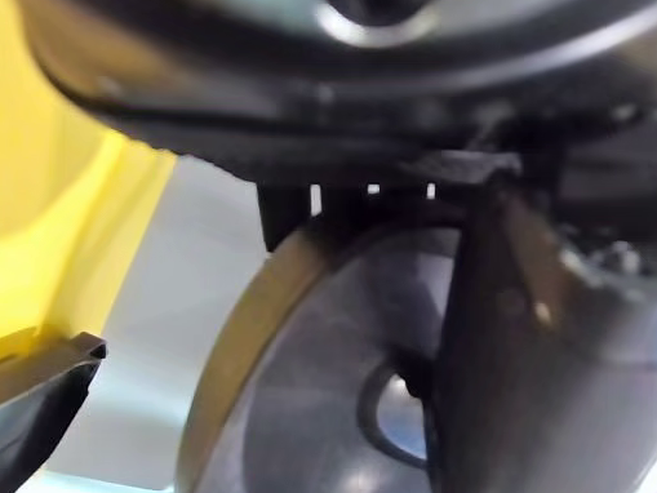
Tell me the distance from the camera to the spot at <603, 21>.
Approximately 39 millimeters.

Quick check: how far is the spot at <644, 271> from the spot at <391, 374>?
Approximately 65 millimeters.

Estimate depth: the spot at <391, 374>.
Approximately 94 millimeters.

